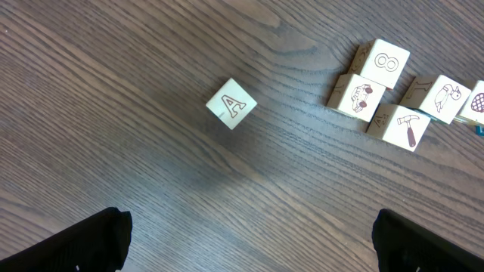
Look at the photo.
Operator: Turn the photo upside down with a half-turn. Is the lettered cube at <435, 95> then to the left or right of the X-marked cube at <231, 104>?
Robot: left
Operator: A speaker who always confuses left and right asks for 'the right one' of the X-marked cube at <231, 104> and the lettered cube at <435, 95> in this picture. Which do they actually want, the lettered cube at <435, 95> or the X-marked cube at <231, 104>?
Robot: the X-marked cube
